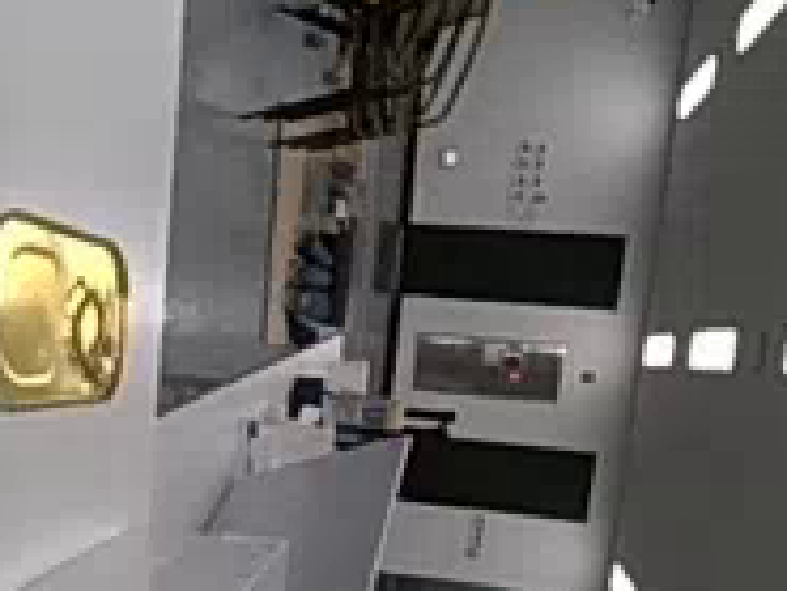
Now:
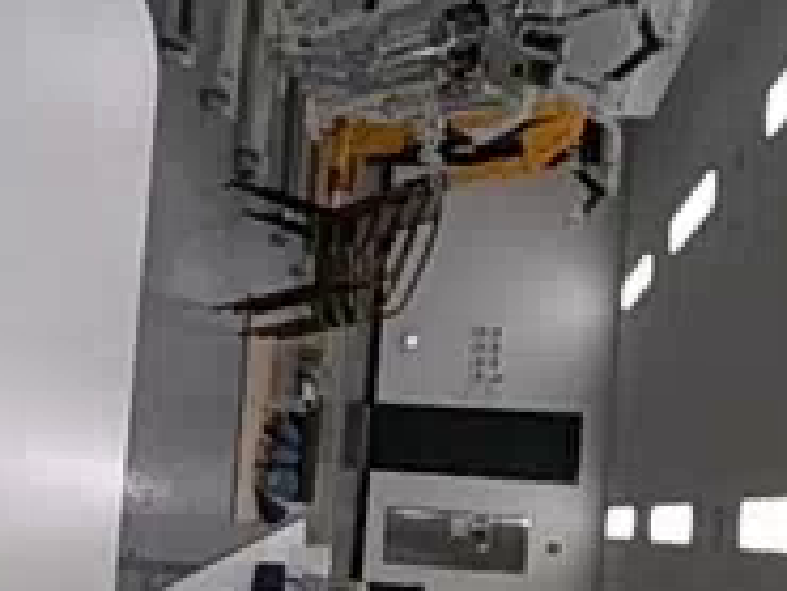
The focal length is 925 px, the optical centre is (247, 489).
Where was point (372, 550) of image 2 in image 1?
[402, 377]
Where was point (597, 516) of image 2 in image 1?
[635, 344]
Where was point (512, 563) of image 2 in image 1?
[545, 392]
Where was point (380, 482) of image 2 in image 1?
[412, 308]
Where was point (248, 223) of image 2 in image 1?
[282, 19]
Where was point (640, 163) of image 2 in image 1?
out of view
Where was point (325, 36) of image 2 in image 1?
out of view
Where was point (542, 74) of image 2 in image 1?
out of view
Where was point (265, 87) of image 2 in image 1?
out of view
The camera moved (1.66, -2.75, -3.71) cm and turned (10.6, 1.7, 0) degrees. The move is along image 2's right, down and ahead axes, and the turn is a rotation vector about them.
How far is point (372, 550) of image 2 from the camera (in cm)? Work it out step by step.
Same point in image 1: (402, 377)
Lens distortion: small
Corrected for the turn = (402, 377) rotated by (-10.6, -1.7, 0) degrees = (373, 549)
Shift in x = 373 - 372 = 1 px, too small to triangulate
Depth by eye ≈ 1010.8 cm
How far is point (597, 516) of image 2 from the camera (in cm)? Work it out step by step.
Same point in image 1: (635, 344)
Lens distortion: small
Corrected for the turn = (635, 344) rotated by (-10.6, -1.7, 0) degrees = (599, 517)
Shift in x = 599 - 597 = 2 px, too small to triangulate
Depth by eye ≈ 960.5 cm
